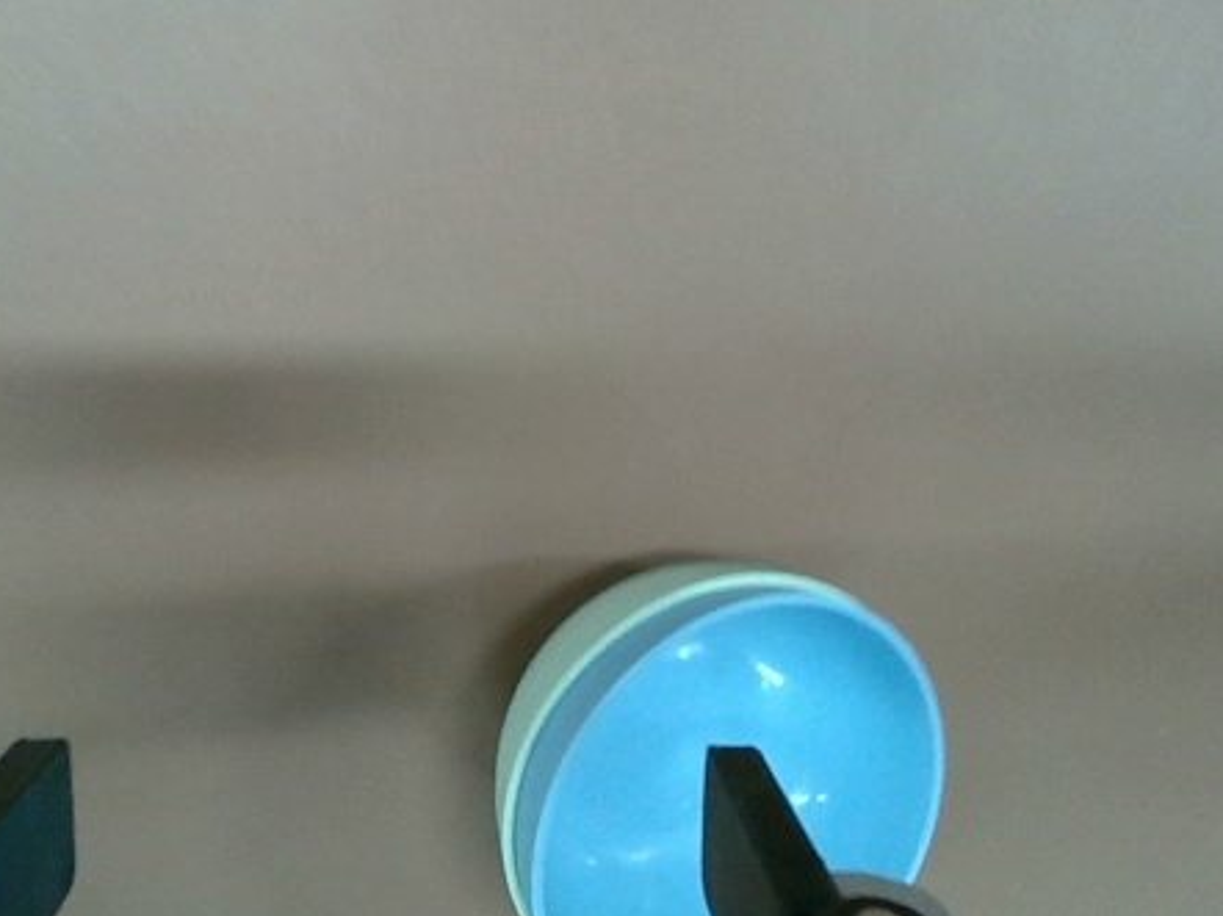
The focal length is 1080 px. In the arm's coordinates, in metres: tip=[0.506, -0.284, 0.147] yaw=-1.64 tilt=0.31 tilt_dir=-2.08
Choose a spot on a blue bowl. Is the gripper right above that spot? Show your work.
Blue bowl: pixel (817, 718)
Spot straight below the gripper: (274, 470)
Offset right in the picture ≈ 0.167 m
Offset up in the picture ≈ -0.095 m
Picture right, in the arm's axes = (cos(yaw), sin(yaw)) = (cos(-1.64), sin(-1.64)) = (-0.069, -0.998)
Picture up, in the arm's axes = (-sin(yaw), cos(yaw)) = (0.998, -0.069)
Move = offset right × picture right + offset up × picture up = 0.167 × (-0.069, -0.998) + (-0.095) × (0.998, -0.069) = (-0.106, -0.160) m
Goal = tip + move = (0.506, -0.284) + (-0.106, -0.160) = (0.400, -0.444) m
Length of the move = √((-0.106)² + (-0.160)²) = 0.192 m
Lined up (within 0.02 m)? 0.192 ≥ 0.02, so no
